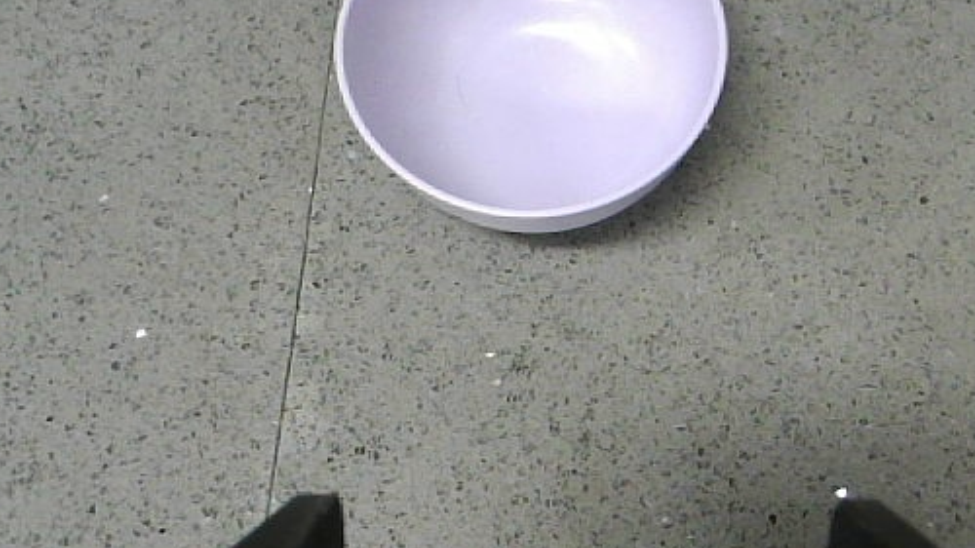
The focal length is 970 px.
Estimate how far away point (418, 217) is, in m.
0.37
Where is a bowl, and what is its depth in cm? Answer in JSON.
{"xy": [529, 49], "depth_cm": 38.0}
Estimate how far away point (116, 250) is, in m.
0.37
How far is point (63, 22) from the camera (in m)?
0.40
